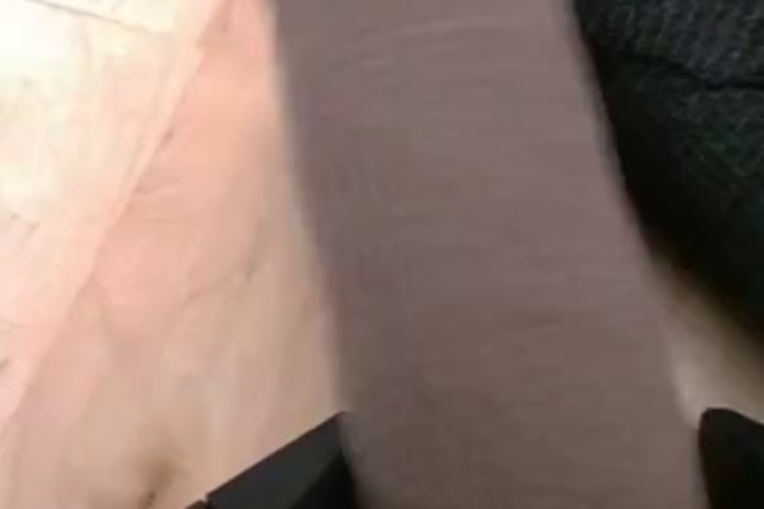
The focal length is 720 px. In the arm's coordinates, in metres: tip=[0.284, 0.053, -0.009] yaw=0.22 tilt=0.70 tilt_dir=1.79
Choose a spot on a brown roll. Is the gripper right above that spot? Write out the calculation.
Brown roll: pixel (414, 425)
Where the gripper would land: (530, 437)
Gap right in the image ≈ -0.016 m
Gap up in the image ≈ -0.002 m
Image right, in the arm's axes = (cos(yaw), sin(yaw)) = (cos(0.22), sin(0.22)) = (0.976, 0.218)
Image up, in the arm's axes = (-sin(yaw), cos(yaw)) = (-0.218, 0.976)
Move = gap right × image right + gap up × image up = -0.016 × (0.976, 0.218) + (-0.002) × (-0.218, 0.976) = (-0.015, -0.005) m
New position = tip + move = (0.284, 0.053) + (-0.015, -0.005) = (0.269, 0.048) m
Distance to move = √((-0.015)² + (-0.005)²) = 0.016 m
Lined up (within 0.02 m)? 0.016 < 0.02, so yes
